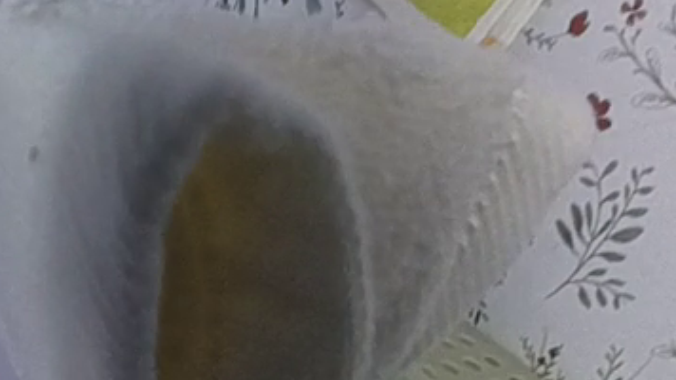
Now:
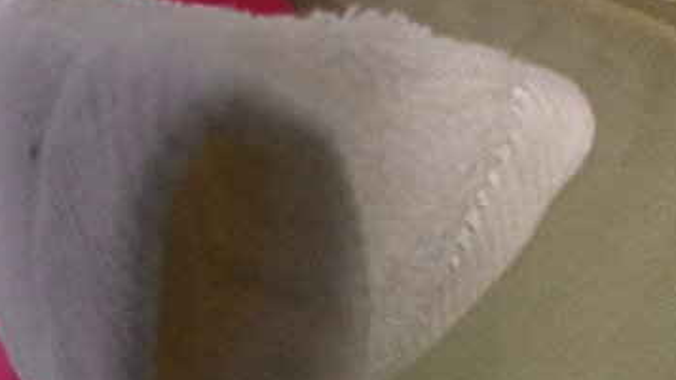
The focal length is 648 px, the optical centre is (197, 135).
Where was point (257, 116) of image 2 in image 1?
moved
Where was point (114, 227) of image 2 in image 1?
moved
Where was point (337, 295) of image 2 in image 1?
moved
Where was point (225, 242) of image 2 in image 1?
moved
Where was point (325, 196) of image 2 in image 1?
moved
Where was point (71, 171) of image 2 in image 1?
moved
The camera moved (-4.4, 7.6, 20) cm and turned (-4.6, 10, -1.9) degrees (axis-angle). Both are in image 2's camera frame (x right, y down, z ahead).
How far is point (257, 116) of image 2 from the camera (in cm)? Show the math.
In image 1: it moved, so can't triangulate
Depth by eye ≈ 6.1 cm
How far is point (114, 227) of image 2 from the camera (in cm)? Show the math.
In image 1: it moved, so can't triangulate
Depth by eye ≈ 6.1 cm
